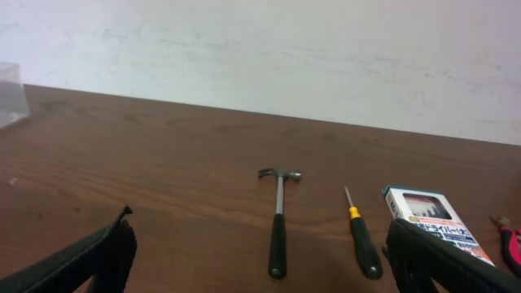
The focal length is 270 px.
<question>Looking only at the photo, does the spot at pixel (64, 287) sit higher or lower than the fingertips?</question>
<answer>lower</answer>
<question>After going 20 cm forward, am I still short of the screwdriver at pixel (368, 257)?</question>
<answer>no</answer>
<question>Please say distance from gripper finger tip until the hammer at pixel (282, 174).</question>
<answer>31.7 cm</answer>
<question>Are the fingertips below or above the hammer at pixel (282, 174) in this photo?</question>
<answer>below</answer>
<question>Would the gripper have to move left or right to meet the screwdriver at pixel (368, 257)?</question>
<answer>right</answer>
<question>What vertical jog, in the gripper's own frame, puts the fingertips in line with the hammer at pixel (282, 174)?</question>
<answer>14.0 cm down</answer>
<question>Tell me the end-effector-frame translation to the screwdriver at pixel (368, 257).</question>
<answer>11.7 cm right; 15.5 cm down; 13.5 cm forward</answer>
